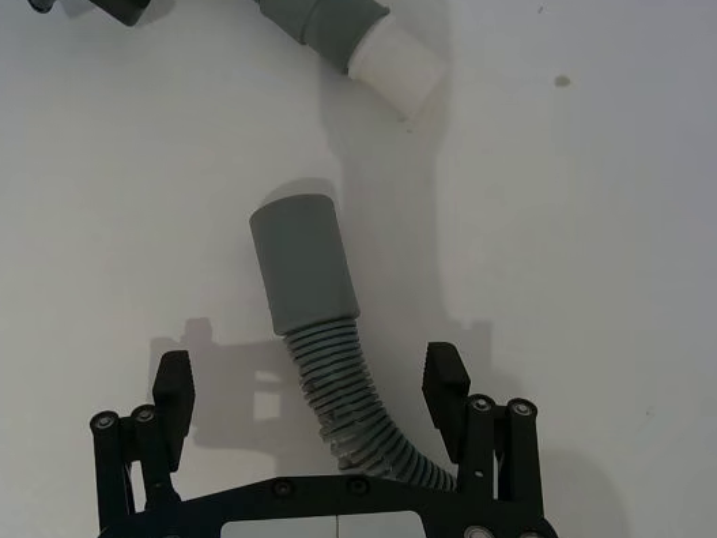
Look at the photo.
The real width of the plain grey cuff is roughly 2.4 cm.
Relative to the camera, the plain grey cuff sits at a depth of 14.5 cm.
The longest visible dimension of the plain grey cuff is 3.7 cm.
